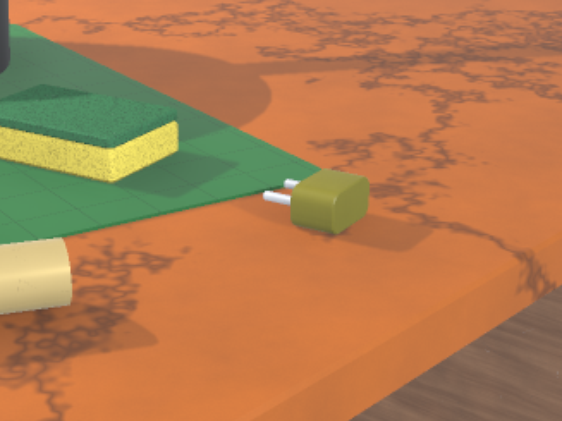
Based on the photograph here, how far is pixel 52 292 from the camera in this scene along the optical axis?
517mm

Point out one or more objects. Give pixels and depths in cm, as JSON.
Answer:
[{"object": "sponge", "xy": [74, 133], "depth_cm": 66.1}, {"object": "plug", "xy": [325, 200], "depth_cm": 60.1}]

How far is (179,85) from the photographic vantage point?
83.5 centimetres

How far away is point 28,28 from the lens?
3.181 feet

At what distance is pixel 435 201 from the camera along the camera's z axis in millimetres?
649

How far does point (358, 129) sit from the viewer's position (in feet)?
2.473

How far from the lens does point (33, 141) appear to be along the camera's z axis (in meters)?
0.677

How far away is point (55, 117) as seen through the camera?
2.236 ft
